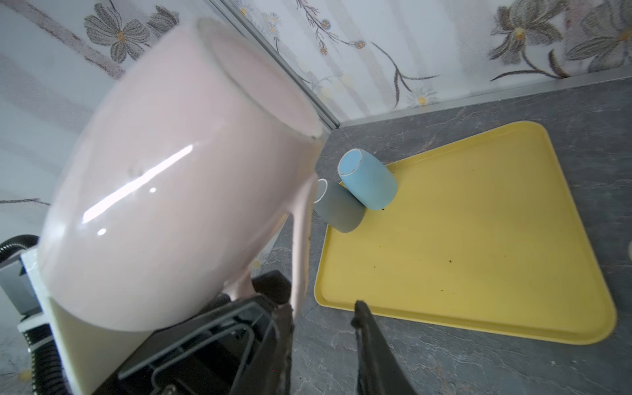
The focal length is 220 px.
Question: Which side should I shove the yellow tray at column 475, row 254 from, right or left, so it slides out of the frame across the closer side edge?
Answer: left

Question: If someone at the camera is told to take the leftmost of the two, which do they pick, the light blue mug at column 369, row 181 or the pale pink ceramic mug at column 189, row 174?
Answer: the pale pink ceramic mug

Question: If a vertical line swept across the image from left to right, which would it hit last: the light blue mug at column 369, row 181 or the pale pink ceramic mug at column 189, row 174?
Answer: the light blue mug

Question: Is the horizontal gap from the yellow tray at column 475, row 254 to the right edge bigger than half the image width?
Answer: no

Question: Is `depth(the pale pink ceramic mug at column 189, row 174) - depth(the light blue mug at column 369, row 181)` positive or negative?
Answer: negative

